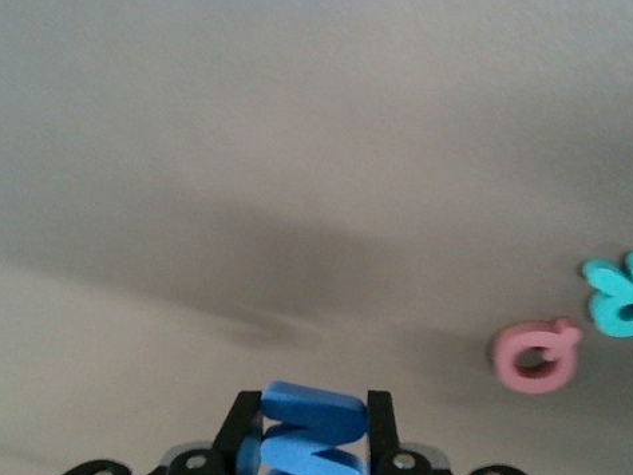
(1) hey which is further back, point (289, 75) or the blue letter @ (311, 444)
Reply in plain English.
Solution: Point (289, 75) is further.
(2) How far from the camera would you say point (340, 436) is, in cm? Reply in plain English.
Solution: It's roughly 15.1 cm from the lens.
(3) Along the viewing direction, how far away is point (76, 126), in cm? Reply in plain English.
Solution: 21.0 cm, roughly.
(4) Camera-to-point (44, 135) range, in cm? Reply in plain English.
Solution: 21.4 cm or so.
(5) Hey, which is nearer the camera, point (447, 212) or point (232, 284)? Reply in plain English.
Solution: Point (447, 212) is nearer.
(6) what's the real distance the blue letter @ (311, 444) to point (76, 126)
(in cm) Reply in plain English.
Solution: It comes to 15.1 cm.
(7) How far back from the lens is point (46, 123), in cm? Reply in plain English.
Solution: Its depth is about 21.1 cm.
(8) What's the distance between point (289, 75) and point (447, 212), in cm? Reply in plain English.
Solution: Roughly 7.8 cm in a straight line.
